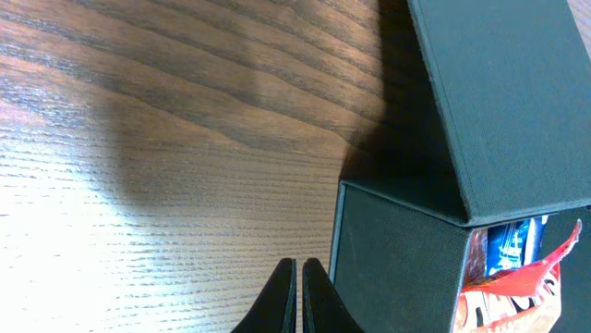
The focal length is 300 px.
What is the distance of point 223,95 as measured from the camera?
13.9cm

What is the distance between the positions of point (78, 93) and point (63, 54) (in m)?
0.014

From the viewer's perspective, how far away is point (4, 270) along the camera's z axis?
0.372 feet

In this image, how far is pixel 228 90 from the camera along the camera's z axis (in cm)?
14.0

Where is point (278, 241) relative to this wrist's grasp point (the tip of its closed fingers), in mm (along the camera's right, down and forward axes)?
(-10, 9, 75)

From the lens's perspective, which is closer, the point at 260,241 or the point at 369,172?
the point at 260,241

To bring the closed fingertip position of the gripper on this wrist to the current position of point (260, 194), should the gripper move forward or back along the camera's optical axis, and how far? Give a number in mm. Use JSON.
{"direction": "forward", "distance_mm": 63}

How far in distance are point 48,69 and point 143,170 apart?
0.160ft

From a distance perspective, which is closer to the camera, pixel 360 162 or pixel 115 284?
pixel 115 284

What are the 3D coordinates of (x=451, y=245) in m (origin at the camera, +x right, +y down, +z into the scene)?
(0.062, 0.032, 0.121)

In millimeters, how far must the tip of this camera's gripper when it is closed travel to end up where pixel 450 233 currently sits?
68

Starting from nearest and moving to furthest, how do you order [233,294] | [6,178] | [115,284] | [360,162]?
[6,178] < [115,284] < [233,294] < [360,162]

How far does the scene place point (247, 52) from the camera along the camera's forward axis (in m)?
0.140

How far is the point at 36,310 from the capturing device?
12.1 cm

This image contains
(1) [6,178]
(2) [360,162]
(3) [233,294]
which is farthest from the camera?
(2) [360,162]

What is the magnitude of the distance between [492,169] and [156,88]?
14.7 centimetres

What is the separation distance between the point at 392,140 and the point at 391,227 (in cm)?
7.0

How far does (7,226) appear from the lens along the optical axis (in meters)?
0.111

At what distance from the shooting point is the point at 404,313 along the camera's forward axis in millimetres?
142

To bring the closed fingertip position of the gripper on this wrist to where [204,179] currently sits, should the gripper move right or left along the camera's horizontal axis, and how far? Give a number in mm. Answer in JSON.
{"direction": "left", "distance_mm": 43}

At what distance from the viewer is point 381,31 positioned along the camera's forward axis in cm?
17.5

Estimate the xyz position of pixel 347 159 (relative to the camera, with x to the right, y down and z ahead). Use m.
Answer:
(0.030, -0.004, 0.182)

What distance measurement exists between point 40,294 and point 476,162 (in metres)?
0.187

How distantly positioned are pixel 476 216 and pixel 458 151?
27 millimetres

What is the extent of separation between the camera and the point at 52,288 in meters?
0.122

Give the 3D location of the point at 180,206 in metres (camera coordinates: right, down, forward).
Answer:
(-0.055, 0.019, 0.140)

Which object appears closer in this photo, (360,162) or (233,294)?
(233,294)
